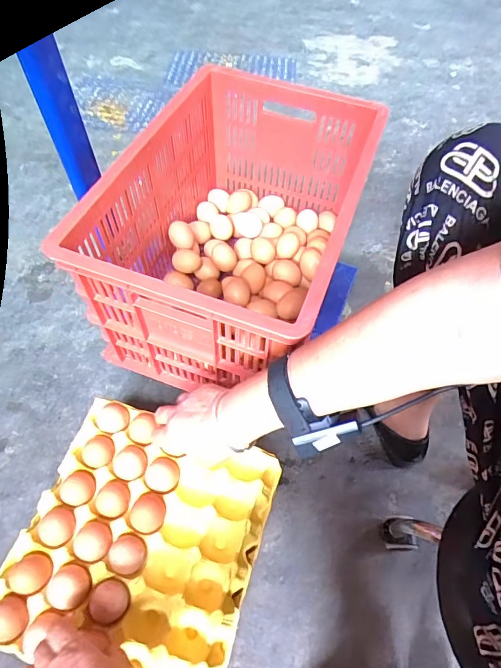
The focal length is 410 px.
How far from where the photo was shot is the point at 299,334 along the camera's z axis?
1.378 feet

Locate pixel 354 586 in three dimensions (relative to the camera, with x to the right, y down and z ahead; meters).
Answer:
(0.155, 0.378, 0.620)

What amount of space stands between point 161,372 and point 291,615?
404 mm

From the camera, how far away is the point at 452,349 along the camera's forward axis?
0.307 meters

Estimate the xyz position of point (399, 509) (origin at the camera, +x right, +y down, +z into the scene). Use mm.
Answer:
(244, 288, 679)

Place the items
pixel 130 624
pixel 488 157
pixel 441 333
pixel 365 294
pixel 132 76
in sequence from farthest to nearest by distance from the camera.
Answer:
pixel 132 76, pixel 365 294, pixel 130 624, pixel 488 157, pixel 441 333

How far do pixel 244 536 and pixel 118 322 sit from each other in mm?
328

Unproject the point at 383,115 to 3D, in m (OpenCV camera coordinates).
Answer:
(0.198, -0.323, 0.614)

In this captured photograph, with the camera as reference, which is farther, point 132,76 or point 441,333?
point 132,76

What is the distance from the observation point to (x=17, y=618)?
1.511 ft

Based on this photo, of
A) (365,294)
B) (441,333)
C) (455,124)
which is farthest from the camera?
(455,124)

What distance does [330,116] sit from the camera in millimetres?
683

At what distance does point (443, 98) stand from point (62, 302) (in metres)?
1.280

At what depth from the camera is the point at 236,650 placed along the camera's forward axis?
570 mm

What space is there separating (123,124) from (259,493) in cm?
117.0

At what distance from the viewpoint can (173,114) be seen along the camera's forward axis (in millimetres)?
628

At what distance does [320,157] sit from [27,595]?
80.2 cm

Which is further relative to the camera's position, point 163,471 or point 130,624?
point 163,471

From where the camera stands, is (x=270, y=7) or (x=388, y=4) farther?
(x=270, y=7)

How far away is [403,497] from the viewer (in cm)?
69.4

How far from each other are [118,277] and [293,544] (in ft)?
1.582

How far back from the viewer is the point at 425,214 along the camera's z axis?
41.3 centimetres

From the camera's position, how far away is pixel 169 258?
2.519ft
